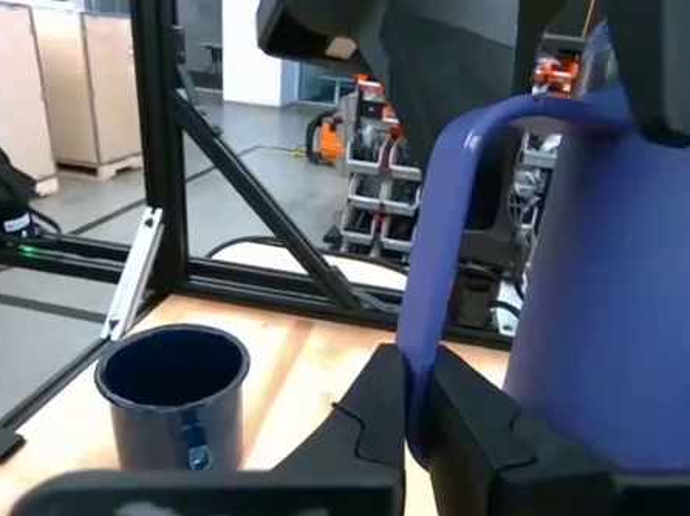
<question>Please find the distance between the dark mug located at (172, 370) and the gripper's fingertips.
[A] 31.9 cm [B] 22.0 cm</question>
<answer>[A] 31.9 cm</answer>
